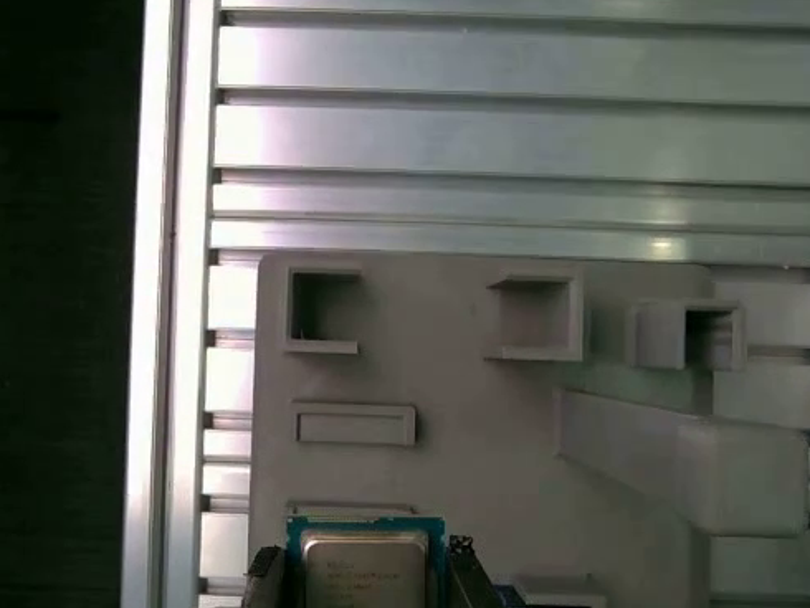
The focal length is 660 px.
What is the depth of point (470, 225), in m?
0.320
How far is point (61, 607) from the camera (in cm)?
114.7
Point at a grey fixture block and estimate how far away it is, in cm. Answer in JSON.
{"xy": [733, 478], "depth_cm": 17.0}
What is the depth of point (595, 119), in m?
0.320
